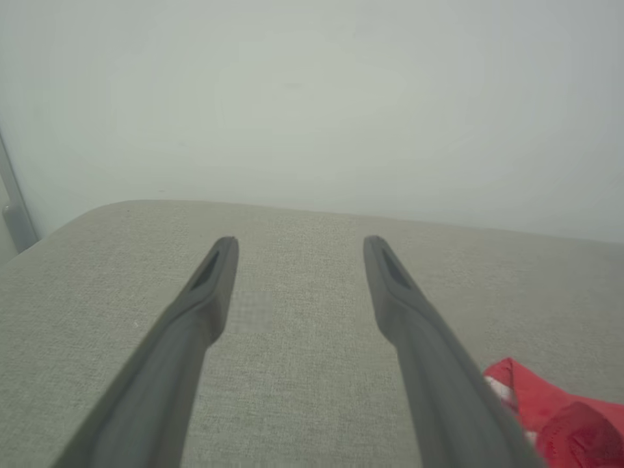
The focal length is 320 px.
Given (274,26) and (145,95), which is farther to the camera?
(145,95)

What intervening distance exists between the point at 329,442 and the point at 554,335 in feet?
0.722

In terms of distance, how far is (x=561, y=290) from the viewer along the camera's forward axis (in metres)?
0.331

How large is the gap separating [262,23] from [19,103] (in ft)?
1.688

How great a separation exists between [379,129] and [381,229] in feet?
0.749

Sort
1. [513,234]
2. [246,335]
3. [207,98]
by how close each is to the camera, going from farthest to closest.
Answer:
1. [207,98]
2. [513,234]
3. [246,335]

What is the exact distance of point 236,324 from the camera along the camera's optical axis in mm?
265

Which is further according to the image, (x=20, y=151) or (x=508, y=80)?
(x=20, y=151)

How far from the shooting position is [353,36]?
0.497 m

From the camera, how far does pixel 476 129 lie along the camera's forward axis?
21.93 inches

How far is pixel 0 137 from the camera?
0.637m

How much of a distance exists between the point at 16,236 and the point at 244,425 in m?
0.828

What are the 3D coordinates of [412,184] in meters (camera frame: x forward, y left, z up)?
(0.616, -0.194, 0.098)

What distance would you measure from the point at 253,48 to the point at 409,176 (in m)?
0.357

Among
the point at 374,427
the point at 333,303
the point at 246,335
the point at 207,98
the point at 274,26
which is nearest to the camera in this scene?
the point at 374,427

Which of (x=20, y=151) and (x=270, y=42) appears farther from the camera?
(x=20, y=151)

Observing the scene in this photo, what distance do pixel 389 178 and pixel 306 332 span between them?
426 millimetres

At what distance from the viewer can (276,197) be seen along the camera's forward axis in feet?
2.144

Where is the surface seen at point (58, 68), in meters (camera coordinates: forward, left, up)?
(0.558, 0.465, 0.304)

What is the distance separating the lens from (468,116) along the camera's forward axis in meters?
0.546

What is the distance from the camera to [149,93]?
570 millimetres

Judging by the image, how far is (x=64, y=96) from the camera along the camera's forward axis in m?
0.586

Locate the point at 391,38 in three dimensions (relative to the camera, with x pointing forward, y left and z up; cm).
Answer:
(49.4, -12.7, 31.3)
